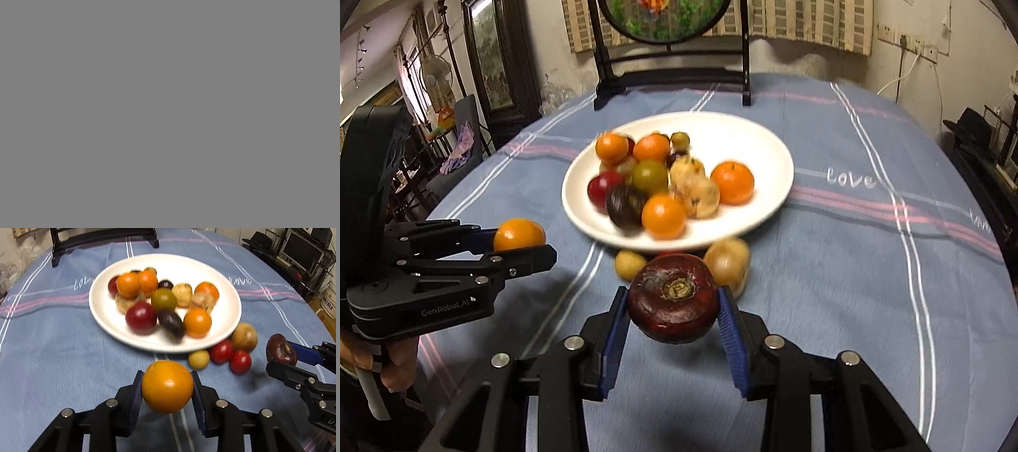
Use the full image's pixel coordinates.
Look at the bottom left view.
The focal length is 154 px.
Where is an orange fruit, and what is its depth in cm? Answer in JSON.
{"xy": [167, 386], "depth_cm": 9.0}
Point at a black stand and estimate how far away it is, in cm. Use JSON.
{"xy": [104, 233], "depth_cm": 40.2}
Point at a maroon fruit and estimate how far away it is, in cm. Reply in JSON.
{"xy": [280, 352], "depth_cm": 11.6}
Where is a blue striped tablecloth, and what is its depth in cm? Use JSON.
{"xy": [53, 351], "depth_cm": 17.9}
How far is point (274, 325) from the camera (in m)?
0.260
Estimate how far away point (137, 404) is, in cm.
9.0
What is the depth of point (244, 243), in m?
1.169
